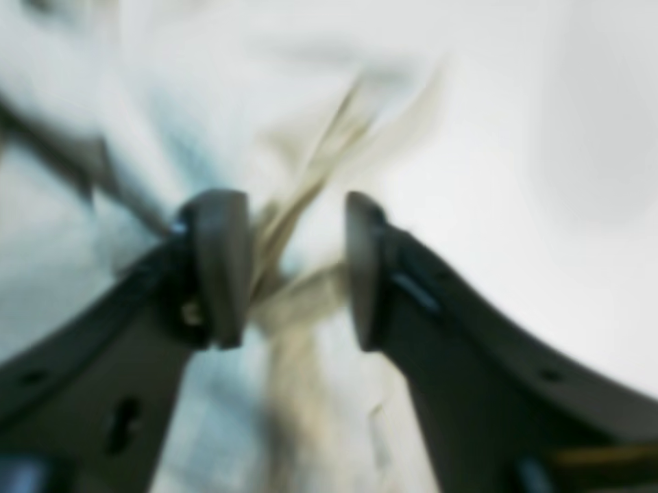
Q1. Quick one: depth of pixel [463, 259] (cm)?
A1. About 20.4 cm.

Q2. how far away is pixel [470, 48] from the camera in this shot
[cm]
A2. About 23.8 cm.

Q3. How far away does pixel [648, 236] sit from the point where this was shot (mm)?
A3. About 228 mm.

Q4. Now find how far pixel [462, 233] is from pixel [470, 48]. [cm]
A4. About 12.0 cm.

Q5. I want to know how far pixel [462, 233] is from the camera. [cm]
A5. About 20.8 cm.

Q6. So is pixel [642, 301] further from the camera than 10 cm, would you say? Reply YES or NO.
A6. YES.

